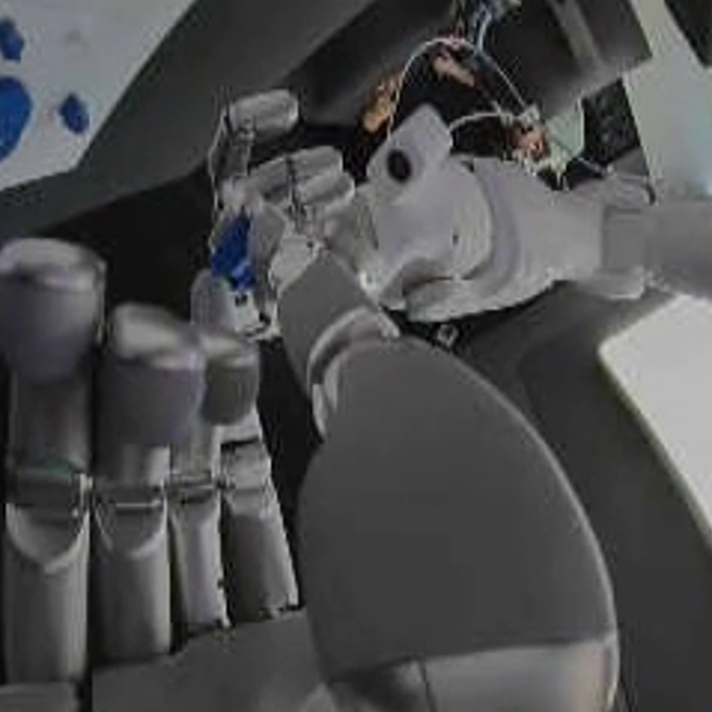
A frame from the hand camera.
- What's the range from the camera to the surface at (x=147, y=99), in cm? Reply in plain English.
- The surface at (x=147, y=99) is at a depth of 36.0 cm.
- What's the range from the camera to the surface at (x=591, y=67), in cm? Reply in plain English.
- The surface at (x=591, y=67) is at a depth of 101.9 cm.
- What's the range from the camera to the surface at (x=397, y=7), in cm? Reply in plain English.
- The surface at (x=397, y=7) is at a depth of 123.7 cm.
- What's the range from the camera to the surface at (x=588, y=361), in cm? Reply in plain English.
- The surface at (x=588, y=361) is at a depth of 234.1 cm.
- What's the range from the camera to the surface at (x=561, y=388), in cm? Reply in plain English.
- The surface at (x=561, y=388) is at a depth of 234.7 cm.
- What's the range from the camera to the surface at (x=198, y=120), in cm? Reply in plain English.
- The surface at (x=198, y=120) is at a depth of 53.5 cm.
